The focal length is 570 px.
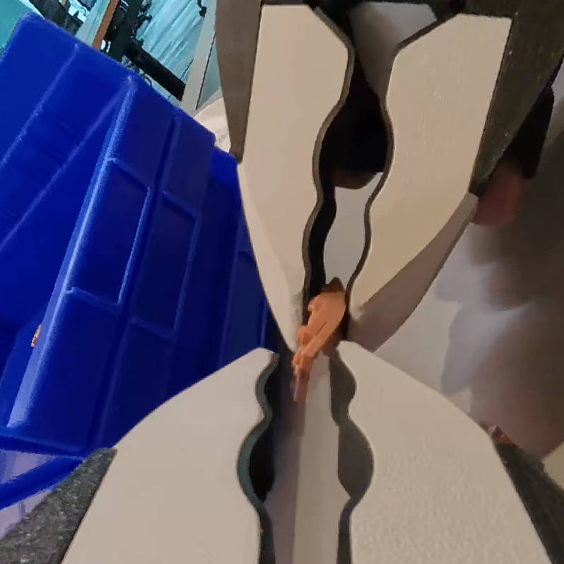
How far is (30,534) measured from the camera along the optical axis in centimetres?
7.5

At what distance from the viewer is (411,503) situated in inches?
3.06

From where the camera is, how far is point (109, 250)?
26.0 centimetres

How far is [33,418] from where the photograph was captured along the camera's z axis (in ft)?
0.663

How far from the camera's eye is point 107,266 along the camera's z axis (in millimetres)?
256

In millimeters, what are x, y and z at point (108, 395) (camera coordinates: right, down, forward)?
(-69, 48, 226)

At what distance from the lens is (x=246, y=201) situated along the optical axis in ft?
0.553

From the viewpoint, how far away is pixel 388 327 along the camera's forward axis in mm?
158

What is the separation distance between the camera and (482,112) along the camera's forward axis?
149 millimetres

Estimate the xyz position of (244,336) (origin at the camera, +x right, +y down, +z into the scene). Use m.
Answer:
(-0.019, 0.031, 0.294)

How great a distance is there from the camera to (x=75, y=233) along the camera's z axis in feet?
0.852
